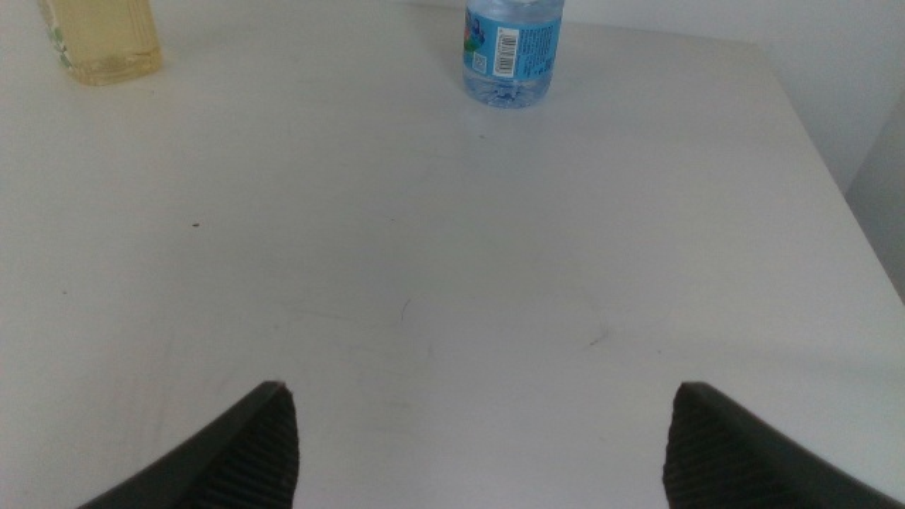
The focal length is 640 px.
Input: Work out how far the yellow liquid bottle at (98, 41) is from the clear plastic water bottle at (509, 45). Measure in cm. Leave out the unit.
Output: 27.6
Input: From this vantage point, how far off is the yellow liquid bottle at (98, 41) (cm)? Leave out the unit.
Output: 42.9
